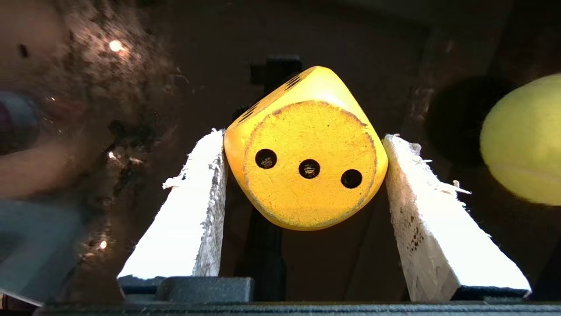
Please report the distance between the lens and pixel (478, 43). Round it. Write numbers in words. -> seventeen centimetres
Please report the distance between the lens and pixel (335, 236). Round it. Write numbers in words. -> nineteen centimetres
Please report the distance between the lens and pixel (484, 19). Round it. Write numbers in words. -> sixteen centimetres
